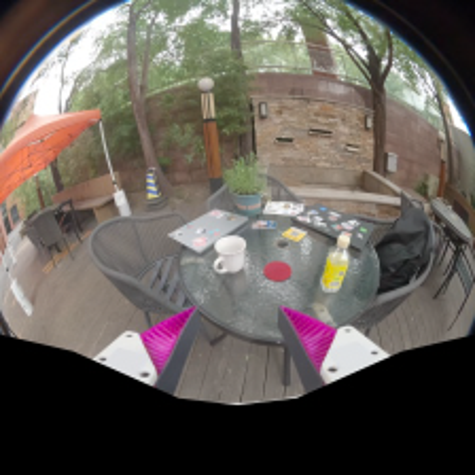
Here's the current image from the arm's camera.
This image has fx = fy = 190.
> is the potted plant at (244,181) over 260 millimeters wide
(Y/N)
N
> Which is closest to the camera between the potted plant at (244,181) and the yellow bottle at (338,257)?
yellow bottle
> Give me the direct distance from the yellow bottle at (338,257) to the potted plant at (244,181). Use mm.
563
